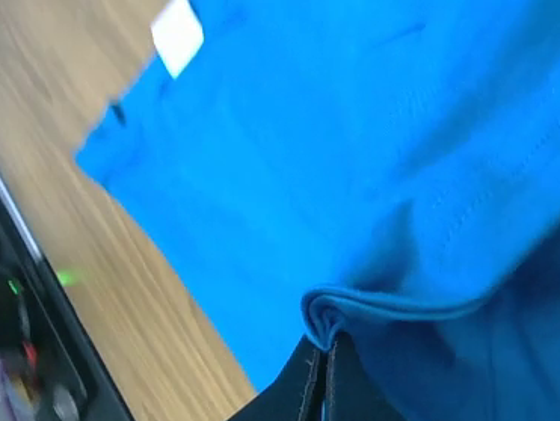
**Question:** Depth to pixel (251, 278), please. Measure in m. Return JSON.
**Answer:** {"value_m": 0.262}

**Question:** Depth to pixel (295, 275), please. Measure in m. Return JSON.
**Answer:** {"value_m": 0.242}

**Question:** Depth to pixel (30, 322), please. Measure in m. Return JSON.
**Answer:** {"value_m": 0.443}

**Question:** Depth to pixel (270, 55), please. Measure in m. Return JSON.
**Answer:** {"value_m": 0.244}

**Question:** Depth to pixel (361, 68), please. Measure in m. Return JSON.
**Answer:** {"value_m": 0.208}

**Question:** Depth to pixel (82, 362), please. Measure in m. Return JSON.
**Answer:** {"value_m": 0.407}

